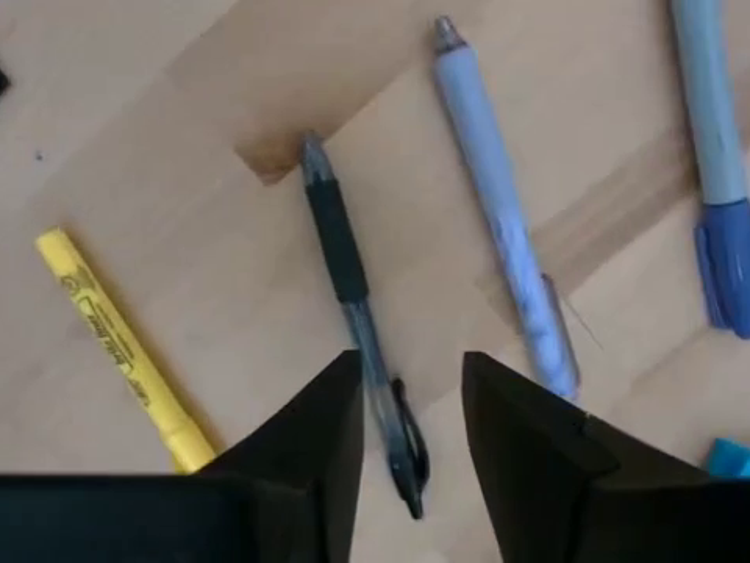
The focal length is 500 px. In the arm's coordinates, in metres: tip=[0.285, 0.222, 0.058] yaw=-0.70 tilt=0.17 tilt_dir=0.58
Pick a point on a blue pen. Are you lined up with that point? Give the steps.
Blue pen: pixel (725, 229)
Going straight down, the gripper lands at: (383, 301)
Error right in the picture: about 0.111 m
Error up in the picture: about 0.025 m
Picture right, in the arm's axes = (cos(yaw), sin(yaw)) = (cos(-0.70), sin(-0.70)) = (0.765, -0.644)
Picture up, in the arm's axes = (-sin(yaw), cos(yaw)) = (0.644, 0.765)
Move = error right * picture right + error up * picture up = 0.111 * (0.765, -0.644) + 0.025 * (0.644, 0.765) = (0.101, -0.052) m
Target = tip + move = (0.285, 0.222) + (0.101, -0.052) = (0.386, 0.170) m
Distance to move = sqrt(0.101^2 + (-0.052)^2) = 0.114 m
Lined up (within 0.02 m)? 0.114 >= 0.02, so no
